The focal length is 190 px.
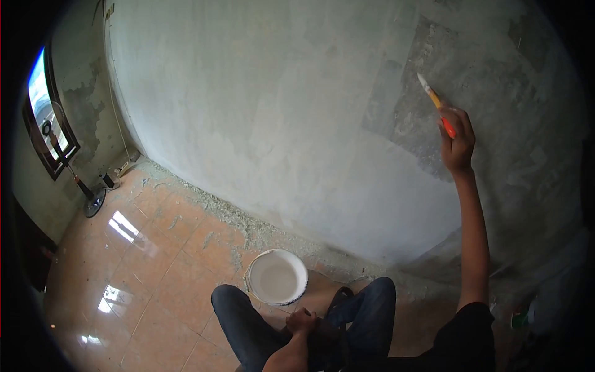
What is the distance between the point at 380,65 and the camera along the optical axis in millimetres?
374

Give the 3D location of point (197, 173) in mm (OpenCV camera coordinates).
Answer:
(-708, -64, 1124)

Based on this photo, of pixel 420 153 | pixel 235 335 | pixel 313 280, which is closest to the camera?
pixel 235 335

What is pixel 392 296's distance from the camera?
0.54 metres

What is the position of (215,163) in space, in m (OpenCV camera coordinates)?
(-0.479, -0.105, 0.946)

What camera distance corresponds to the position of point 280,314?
854 mm

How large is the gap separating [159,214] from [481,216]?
5.470 feet

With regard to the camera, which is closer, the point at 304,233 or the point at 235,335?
the point at 235,335

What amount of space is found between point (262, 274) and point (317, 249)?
389 mm

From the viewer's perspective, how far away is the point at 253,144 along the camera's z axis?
0.74m

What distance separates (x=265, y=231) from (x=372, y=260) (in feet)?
2.29

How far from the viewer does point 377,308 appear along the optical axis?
1.641ft

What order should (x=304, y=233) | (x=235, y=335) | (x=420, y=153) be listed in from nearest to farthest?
(x=235, y=335) → (x=420, y=153) → (x=304, y=233)

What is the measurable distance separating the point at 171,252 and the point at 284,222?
79.0 centimetres

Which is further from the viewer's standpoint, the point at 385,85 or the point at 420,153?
the point at 420,153

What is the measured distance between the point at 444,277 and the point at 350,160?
46.87 inches

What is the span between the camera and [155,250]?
938 millimetres

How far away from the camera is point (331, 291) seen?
976mm

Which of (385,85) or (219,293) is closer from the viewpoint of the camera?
(385,85)

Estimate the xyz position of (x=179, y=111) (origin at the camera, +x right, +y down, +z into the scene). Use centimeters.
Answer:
(-61.2, -35.1, 74.0)

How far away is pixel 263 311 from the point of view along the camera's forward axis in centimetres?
85.1

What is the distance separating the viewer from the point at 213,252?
102.0 cm

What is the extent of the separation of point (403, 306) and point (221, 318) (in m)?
1.12
